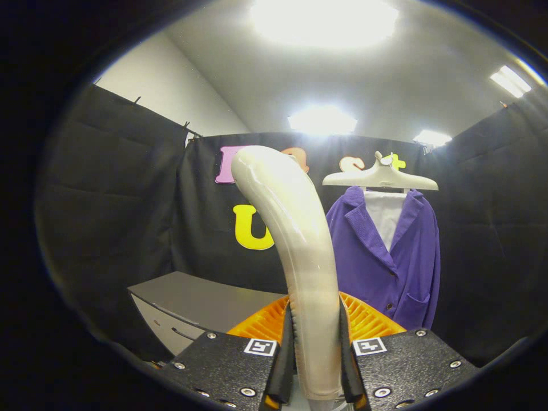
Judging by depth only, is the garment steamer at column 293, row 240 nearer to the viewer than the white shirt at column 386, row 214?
yes
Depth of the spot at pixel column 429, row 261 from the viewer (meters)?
It's roughly 0.328 meters from the lens.
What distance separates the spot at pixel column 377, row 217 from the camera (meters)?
Depth: 0.420 meters.
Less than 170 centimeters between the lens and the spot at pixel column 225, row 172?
yes
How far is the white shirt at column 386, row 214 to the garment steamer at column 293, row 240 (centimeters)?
It's about 41.2 centimeters.
